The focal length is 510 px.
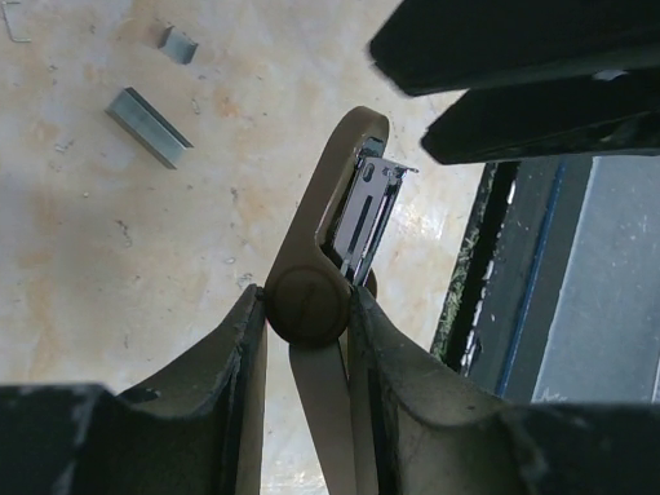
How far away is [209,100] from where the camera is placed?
0.719 feet

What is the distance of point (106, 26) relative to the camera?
18.6cm

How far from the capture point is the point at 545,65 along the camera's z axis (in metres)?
0.083

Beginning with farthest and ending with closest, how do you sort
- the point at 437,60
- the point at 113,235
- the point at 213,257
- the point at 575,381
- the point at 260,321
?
1. the point at 575,381
2. the point at 213,257
3. the point at 113,235
4. the point at 260,321
5. the point at 437,60

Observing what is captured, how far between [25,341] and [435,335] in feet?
0.857

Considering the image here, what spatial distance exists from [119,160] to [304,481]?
8.00 inches

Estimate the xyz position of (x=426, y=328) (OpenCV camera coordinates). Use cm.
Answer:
(6.6, 5.5, 34.8)

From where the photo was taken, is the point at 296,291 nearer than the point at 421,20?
No

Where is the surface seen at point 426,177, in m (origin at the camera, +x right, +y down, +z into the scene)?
(0.062, -0.045, 0.328)

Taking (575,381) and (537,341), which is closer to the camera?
(537,341)

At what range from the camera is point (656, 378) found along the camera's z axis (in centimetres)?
69.1

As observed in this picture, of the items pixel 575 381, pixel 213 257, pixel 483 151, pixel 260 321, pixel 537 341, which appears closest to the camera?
pixel 260 321

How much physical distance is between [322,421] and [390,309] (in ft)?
0.603

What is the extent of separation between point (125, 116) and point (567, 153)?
0.529 ft

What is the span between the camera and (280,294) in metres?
0.136

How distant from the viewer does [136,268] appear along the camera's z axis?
207mm

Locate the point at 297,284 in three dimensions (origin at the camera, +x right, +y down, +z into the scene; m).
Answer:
(-0.009, 0.010, 0.135)

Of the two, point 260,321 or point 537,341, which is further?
point 537,341

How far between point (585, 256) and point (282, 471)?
14.31 inches

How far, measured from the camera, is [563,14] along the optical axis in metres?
0.081

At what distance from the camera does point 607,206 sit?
514mm

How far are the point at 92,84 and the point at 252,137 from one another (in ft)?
0.244

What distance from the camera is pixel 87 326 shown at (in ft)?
0.644
